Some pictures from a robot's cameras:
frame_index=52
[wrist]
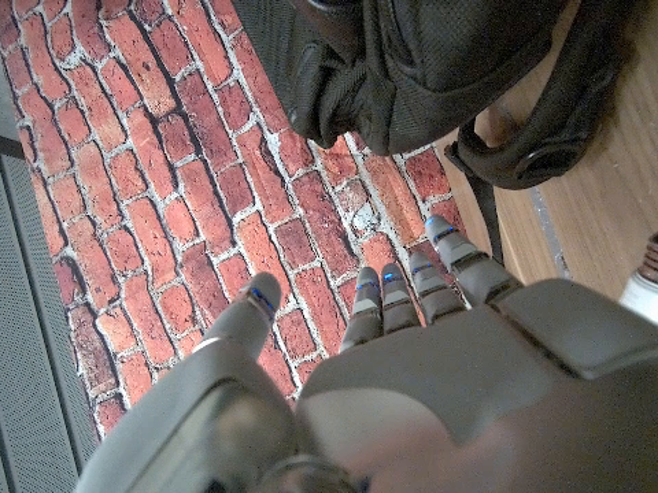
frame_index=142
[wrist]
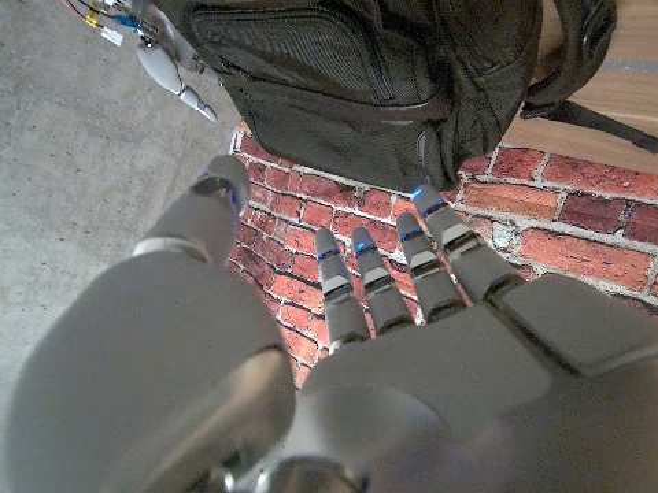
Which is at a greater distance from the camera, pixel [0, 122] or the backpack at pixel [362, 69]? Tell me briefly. Pixel [0, 122], I'd say.
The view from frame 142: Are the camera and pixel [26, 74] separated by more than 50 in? nope
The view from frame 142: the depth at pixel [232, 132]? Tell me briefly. Somewhere near 44.5 in.
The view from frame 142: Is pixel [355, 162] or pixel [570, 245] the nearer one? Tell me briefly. Pixel [355, 162] is closest.
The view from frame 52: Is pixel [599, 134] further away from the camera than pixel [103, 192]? nope
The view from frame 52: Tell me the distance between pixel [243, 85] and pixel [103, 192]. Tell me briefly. Approximately 14.1 in.
